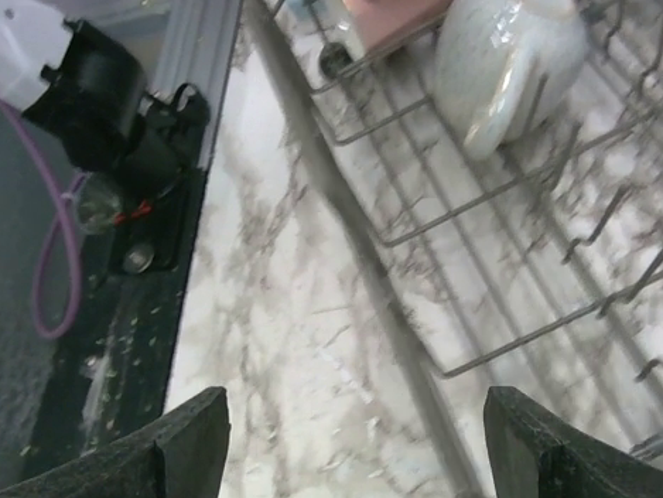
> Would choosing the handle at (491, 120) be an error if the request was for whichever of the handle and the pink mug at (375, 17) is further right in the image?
no
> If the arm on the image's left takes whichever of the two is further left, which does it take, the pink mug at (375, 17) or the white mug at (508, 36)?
the pink mug
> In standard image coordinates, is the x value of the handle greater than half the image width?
yes
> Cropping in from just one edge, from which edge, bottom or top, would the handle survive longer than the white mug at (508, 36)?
top
